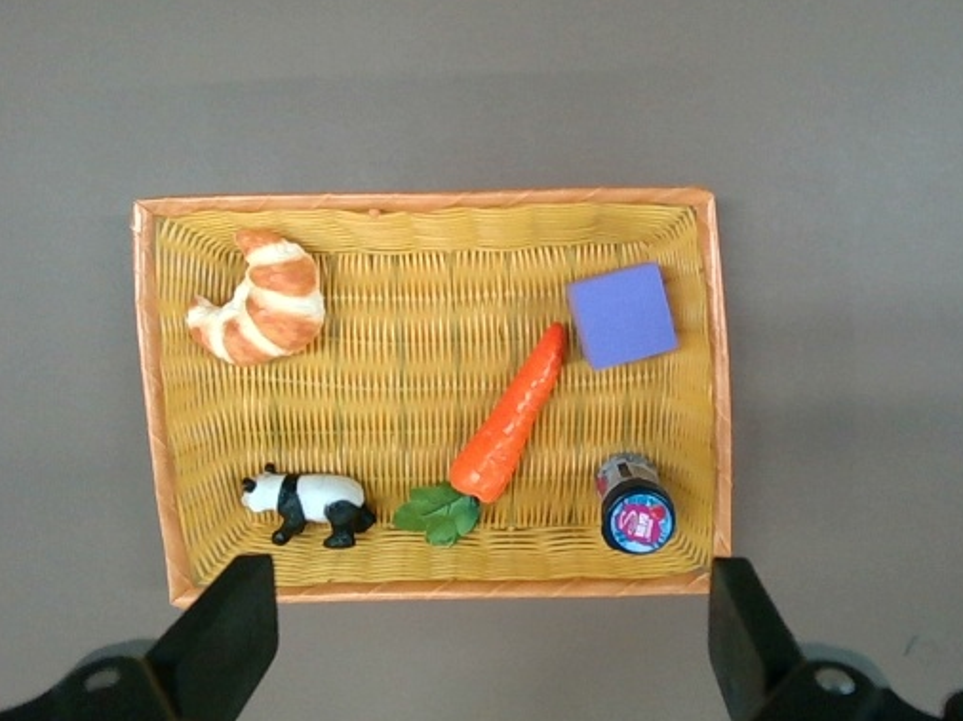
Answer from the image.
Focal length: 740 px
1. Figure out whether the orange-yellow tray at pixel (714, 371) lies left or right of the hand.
Compared with the jaws, the orange-yellow tray at pixel (714, 371) is off to the right.
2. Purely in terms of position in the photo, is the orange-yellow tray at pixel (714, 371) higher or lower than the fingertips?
The orange-yellow tray at pixel (714, 371) is higher in the photo.
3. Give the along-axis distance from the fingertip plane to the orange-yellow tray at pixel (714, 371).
In the pointing direction, the distance still to close between the jaws and the orange-yellow tray at pixel (714, 371) is 13.3 inches.
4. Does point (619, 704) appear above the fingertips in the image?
No.
